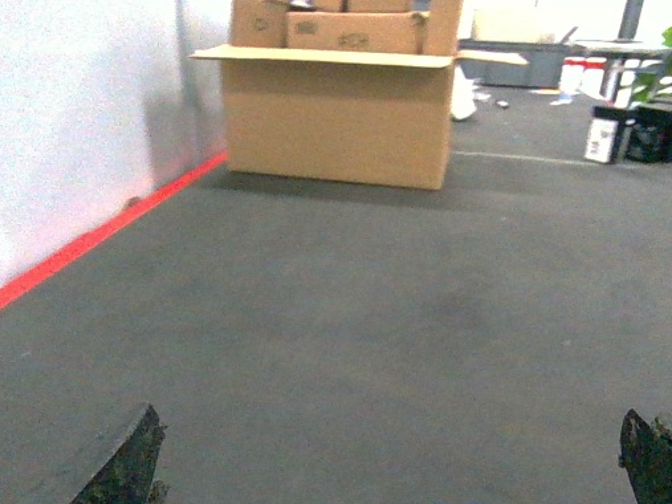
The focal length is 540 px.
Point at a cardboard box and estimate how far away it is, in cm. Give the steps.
Location: (312, 31)
Endpoints: (288, 32), (423, 33)
Apparent span = √((423 − 288)² + (33 − 32)²) = 135 px
Physical span ≈ 26.0 cm
Depth = focal length × physical span / apparent span = 540 × 26.0 / 135 = 104.0 cm
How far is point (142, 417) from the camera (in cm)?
9.4
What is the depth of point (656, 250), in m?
0.86
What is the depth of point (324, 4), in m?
1.01
